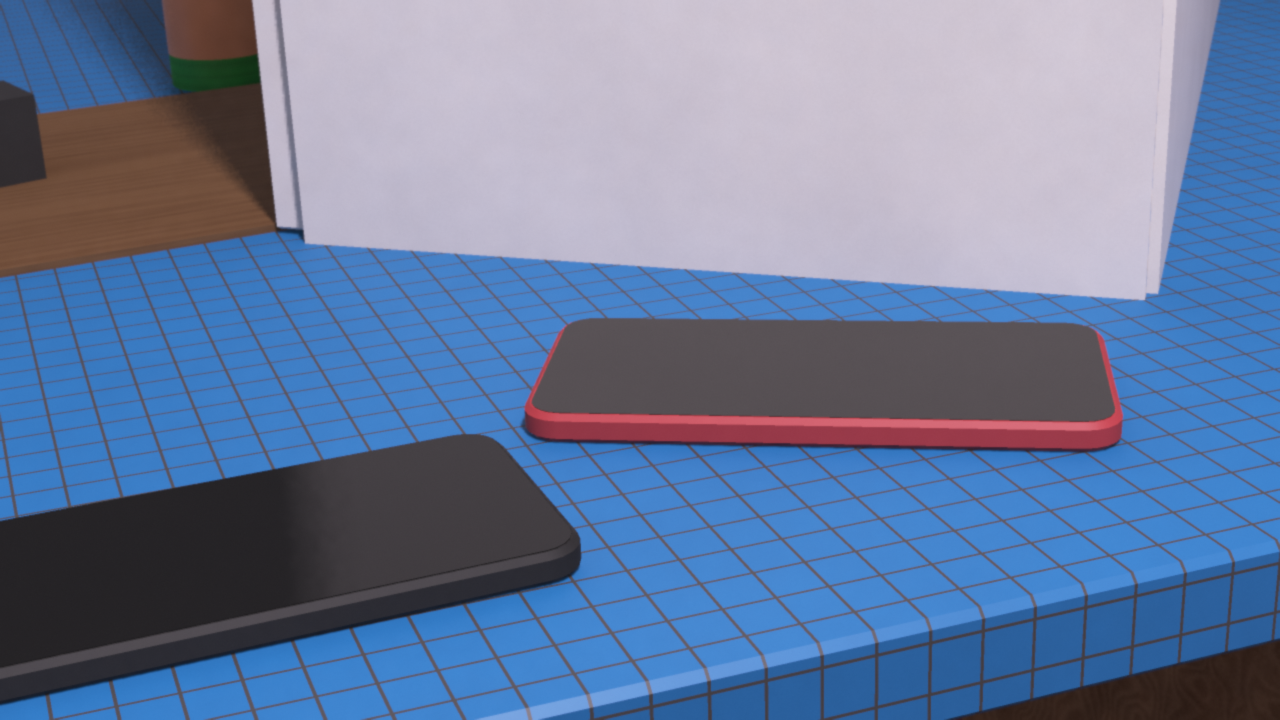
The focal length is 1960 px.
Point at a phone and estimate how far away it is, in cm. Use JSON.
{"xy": [828, 384], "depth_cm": 52.7}
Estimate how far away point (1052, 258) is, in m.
0.61
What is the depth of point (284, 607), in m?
0.42
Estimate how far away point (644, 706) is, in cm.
40.3
